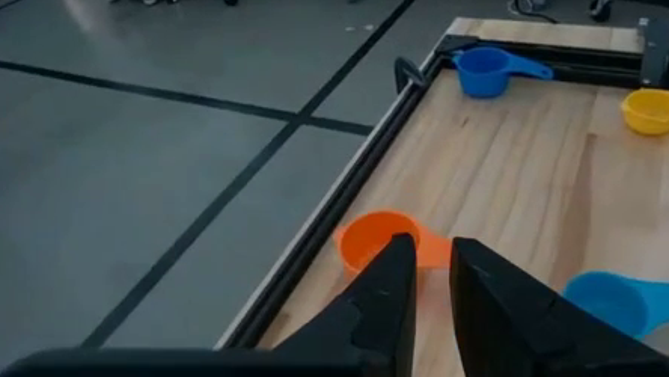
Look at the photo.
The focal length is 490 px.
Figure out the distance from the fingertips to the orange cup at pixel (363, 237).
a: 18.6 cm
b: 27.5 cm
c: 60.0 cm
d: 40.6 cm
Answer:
d
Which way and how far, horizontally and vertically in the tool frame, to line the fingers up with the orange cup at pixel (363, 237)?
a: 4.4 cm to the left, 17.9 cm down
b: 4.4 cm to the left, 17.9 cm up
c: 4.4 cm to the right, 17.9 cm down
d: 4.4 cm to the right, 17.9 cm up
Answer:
a
